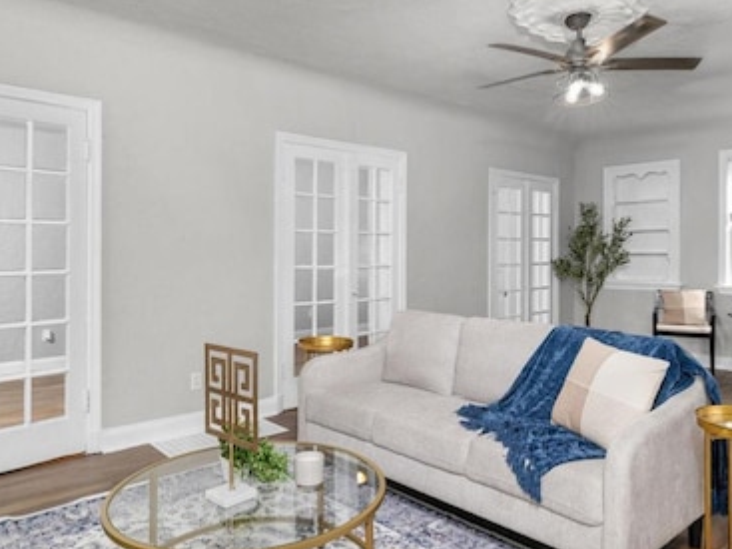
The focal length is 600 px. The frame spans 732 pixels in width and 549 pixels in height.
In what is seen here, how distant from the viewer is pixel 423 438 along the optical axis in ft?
9.02

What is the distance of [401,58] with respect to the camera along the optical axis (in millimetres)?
4424

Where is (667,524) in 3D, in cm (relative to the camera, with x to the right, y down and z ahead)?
(116, 95, 225)

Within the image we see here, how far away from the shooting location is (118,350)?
3846mm

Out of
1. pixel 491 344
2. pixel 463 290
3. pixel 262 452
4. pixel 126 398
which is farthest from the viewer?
pixel 463 290

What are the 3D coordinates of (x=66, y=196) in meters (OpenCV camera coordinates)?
(-1.77, -0.47, 3.61)

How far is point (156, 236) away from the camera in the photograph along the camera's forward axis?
3979mm

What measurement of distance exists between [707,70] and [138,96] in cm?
422

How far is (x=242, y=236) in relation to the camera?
4392mm

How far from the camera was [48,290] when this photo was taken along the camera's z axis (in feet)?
11.7

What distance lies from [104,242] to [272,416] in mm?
1761

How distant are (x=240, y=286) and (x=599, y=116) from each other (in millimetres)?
4214

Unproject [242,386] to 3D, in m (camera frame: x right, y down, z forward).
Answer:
(-0.47, 0.42, 2.31)

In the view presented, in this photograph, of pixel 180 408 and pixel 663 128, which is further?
pixel 663 128

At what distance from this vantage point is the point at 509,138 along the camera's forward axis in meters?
6.47

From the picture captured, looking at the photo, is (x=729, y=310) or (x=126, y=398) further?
(x=729, y=310)

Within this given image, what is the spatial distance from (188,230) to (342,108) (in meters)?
1.71

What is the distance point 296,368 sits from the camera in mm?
4770

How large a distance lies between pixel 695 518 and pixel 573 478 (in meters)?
0.73

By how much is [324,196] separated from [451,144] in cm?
168

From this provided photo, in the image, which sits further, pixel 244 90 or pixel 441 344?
pixel 244 90

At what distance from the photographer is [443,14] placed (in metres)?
3.60

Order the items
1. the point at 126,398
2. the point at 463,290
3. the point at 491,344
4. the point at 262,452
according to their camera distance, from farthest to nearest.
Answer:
the point at 463,290
the point at 126,398
the point at 491,344
the point at 262,452
